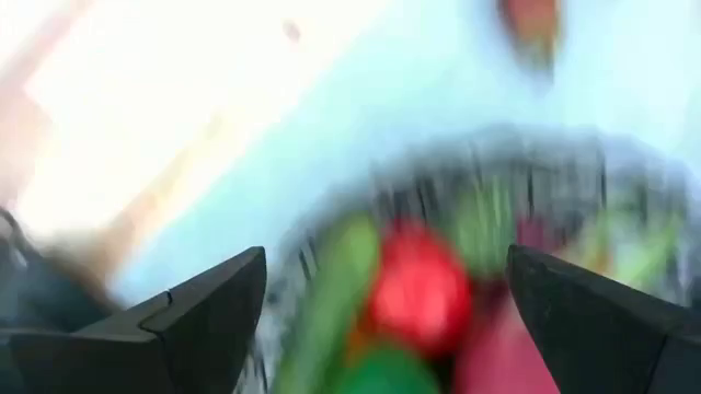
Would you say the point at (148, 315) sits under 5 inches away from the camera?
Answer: Yes
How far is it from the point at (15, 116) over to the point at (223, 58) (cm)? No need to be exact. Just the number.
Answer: 17
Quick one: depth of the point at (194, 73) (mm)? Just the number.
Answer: 274
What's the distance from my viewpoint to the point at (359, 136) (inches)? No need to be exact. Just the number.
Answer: 11
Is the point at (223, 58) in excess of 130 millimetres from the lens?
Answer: Yes
